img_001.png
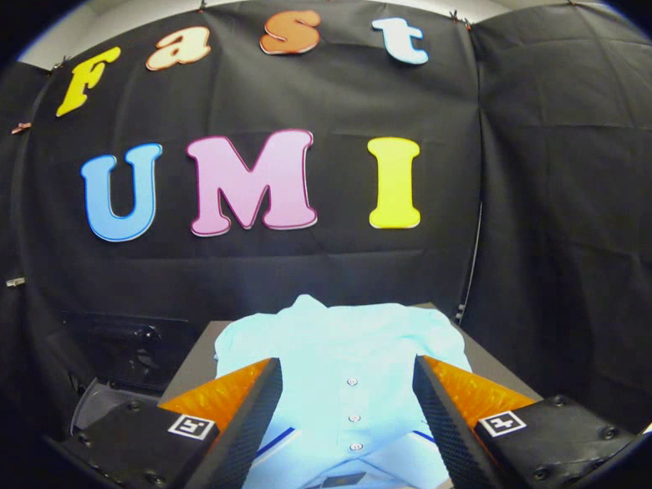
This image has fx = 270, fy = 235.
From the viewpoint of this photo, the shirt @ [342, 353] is 10.8 inches away.
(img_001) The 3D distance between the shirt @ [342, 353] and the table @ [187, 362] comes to 7.7 inches.
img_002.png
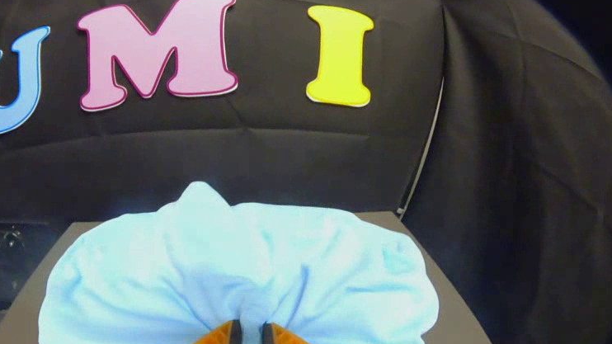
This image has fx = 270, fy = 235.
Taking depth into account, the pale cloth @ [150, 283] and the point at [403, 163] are 28.0 inches apart.
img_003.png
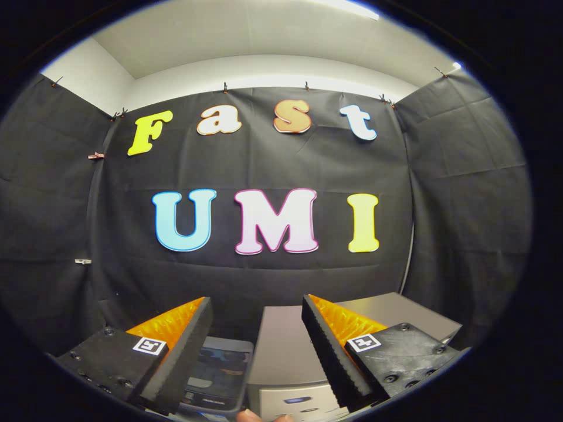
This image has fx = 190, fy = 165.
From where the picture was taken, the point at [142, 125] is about 24.7 inches away.
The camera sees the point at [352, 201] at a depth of 25.1 inches.
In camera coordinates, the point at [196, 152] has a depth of 24.6 inches.
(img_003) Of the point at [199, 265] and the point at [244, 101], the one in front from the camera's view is the point at [199, 265].
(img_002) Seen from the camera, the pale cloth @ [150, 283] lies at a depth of 5.6 inches.
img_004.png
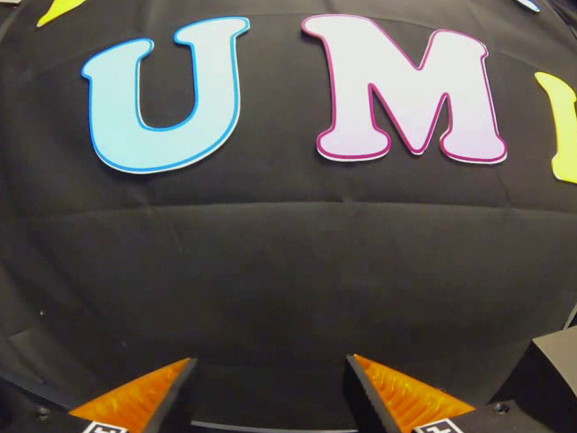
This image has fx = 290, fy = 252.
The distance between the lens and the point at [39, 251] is 18.1 inches.
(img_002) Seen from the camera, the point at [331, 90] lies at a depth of 23.2 inches.
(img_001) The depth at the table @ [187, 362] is 11.1 inches.
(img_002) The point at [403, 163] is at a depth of 28.8 inches.
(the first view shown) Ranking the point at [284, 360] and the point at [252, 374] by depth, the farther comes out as the point at [284, 360].
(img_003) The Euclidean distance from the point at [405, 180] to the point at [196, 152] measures 32.7 inches.
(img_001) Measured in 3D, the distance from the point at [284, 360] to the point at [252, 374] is 6.3 inches.
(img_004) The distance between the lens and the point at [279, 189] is 17.6 inches.
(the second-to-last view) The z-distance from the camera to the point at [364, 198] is 25.3 inches.
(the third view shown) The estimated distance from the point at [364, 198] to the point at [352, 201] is 2.0 inches.
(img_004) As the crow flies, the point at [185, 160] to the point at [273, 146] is 5.5 inches.
